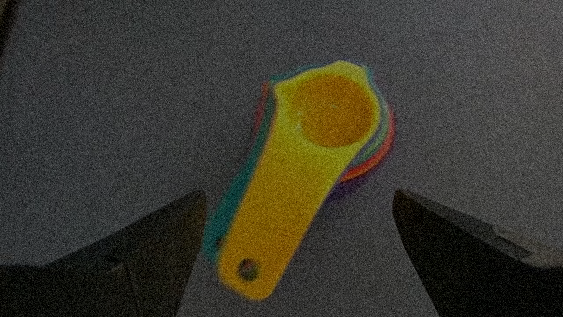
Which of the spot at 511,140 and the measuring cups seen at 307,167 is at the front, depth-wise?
Pretty sure it's the measuring cups seen at 307,167.
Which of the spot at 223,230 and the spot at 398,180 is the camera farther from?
I'd go with the spot at 398,180.
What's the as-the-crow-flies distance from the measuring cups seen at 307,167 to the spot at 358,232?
That's roughly 3.4 inches.
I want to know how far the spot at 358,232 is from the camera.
The spot at 358,232 sits about 7.8 inches away.
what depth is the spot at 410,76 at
I'd estimate 9.8 inches.
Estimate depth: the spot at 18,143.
Approximately 9.3 inches.
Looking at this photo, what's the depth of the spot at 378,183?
The camera is 8.3 inches from the spot at 378,183.
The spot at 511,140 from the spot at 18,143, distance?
Somewhere around 15.6 inches.
